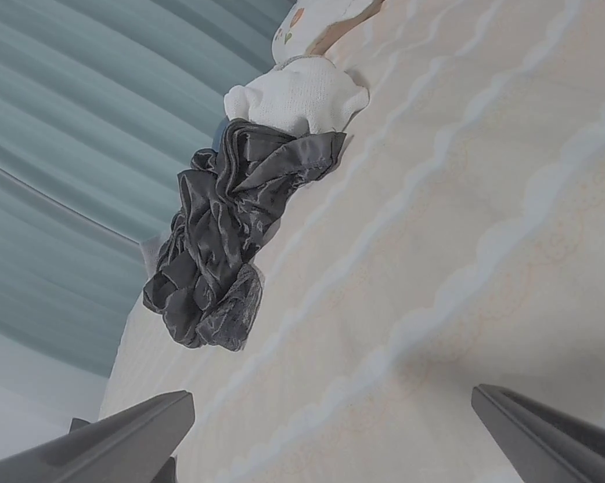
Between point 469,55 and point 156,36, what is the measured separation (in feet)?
4.780

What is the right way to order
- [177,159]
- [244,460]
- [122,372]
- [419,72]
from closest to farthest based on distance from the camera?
[244,460], [419,72], [122,372], [177,159]

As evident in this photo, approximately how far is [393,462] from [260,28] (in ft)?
5.044

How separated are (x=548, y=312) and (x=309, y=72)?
292 millimetres

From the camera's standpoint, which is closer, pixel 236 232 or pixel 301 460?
pixel 301 460

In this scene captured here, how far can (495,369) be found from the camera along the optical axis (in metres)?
0.091

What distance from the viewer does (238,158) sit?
313mm

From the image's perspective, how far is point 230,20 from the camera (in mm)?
1154

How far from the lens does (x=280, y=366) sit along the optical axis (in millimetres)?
200

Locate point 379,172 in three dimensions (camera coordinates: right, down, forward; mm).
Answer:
(55, -49, 208)

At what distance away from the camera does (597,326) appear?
2.66 inches

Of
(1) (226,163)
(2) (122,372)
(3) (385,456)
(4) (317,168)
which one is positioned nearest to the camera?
(3) (385,456)

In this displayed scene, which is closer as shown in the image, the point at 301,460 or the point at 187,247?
the point at 301,460

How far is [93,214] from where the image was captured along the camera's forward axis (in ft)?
5.021

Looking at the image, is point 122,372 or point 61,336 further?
point 61,336

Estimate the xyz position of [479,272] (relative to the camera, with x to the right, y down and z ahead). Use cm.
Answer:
(7.4, 1.3, 11.3)

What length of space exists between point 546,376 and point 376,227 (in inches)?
4.94

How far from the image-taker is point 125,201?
1532 millimetres

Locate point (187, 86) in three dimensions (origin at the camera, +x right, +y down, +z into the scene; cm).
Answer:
(-54.5, -72.2, 127.9)

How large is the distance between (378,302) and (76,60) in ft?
5.549

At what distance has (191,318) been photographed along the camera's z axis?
0.333 meters

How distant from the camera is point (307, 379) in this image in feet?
0.563

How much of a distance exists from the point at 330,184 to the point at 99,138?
5.128ft
